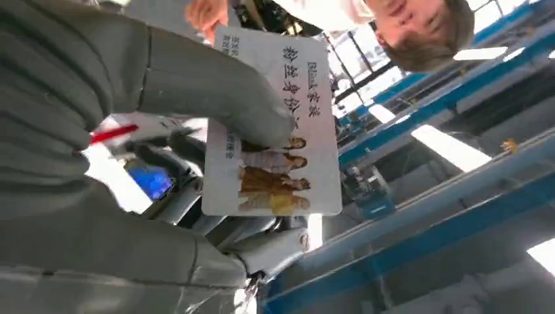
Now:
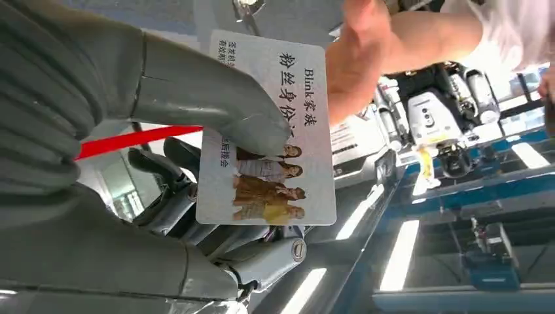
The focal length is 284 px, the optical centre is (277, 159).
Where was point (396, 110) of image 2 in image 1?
hidden
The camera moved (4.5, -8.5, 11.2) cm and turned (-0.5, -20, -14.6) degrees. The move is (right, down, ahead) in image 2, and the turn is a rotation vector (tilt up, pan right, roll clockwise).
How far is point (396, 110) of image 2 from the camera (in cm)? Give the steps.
In image 1: hidden, so can't triangulate
Depth by eye: about 216.9 cm
